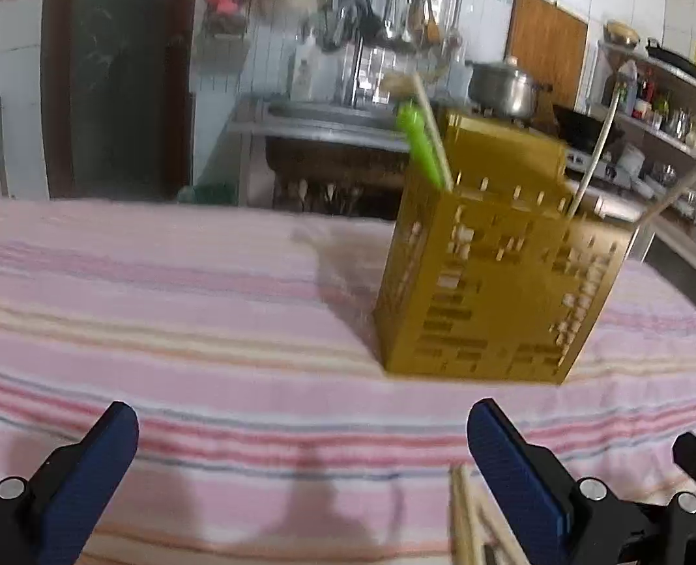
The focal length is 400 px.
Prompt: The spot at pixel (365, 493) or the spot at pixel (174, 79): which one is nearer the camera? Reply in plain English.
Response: It's the spot at pixel (365, 493).

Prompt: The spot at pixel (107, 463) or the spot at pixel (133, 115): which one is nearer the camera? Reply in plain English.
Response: It's the spot at pixel (107, 463).

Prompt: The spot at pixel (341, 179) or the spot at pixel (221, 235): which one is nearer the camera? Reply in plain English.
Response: It's the spot at pixel (221, 235).

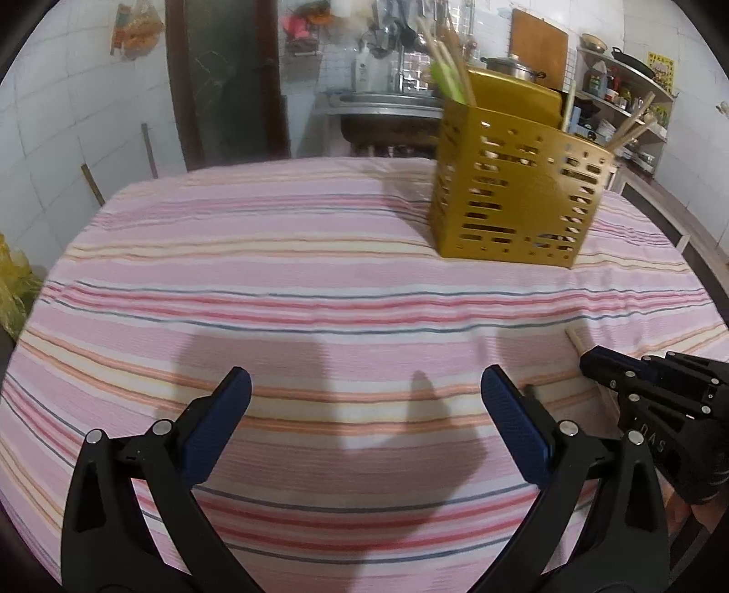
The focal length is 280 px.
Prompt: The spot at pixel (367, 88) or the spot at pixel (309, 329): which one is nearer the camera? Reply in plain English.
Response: It's the spot at pixel (309, 329).

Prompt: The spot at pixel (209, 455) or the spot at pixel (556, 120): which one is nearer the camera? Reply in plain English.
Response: It's the spot at pixel (209, 455).

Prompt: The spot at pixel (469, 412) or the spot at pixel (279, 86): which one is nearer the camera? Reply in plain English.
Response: It's the spot at pixel (469, 412).

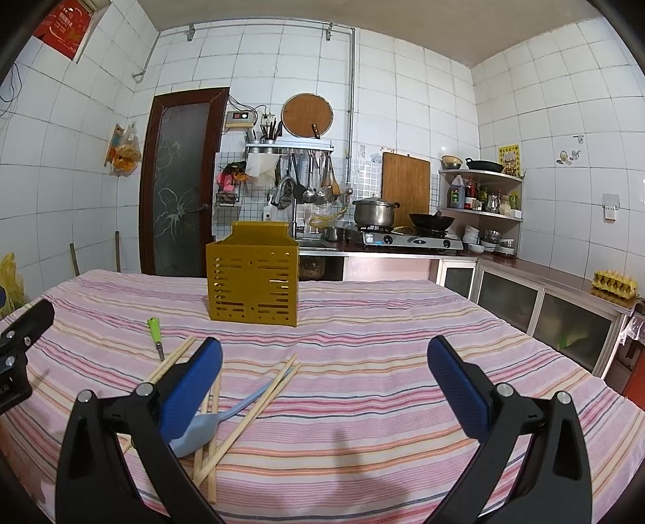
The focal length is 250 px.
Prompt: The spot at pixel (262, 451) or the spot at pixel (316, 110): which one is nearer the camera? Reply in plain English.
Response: It's the spot at pixel (262, 451).

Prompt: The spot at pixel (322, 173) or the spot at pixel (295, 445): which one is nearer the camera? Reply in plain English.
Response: It's the spot at pixel (295, 445).

